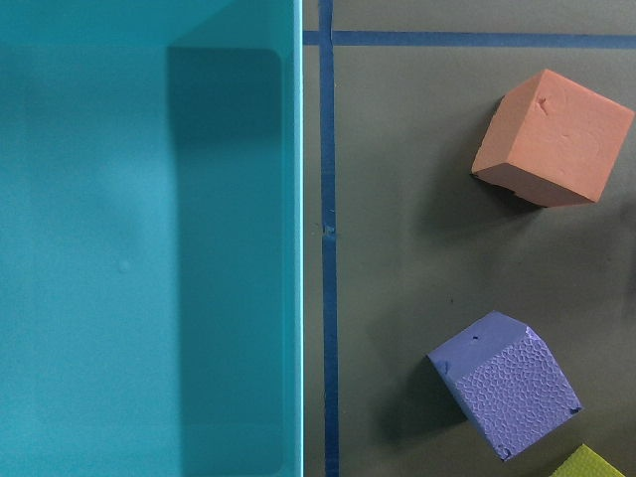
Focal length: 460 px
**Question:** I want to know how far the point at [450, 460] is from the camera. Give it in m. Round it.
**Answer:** Approximately 0.34 m.

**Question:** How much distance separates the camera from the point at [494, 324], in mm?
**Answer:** Approximately 317 mm.

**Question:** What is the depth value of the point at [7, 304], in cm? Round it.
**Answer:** Approximately 32 cm.

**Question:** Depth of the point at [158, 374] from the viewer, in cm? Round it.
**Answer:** Approximately 32 cm.

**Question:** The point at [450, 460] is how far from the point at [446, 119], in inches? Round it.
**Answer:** Approximately 10 in.

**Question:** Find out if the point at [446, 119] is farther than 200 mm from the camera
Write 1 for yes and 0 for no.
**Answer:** 1

